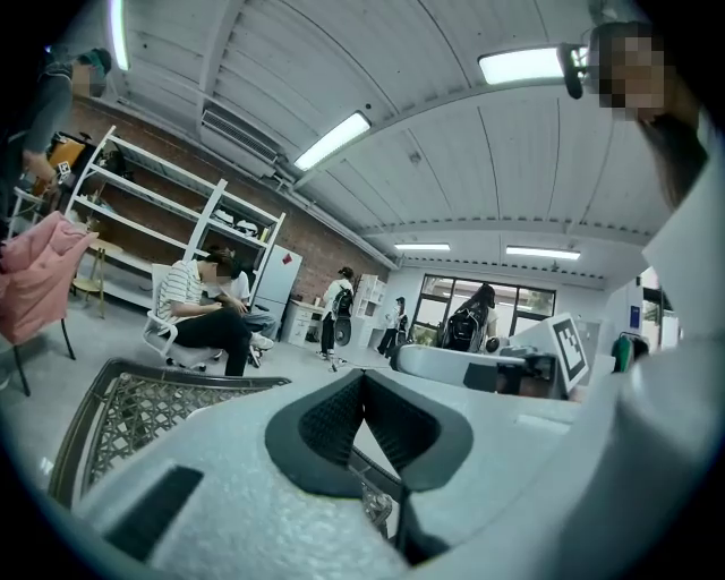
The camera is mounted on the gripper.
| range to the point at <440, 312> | 4.52 metres. |
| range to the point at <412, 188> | 2.28 metres. |
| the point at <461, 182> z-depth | 1.84 metres. |
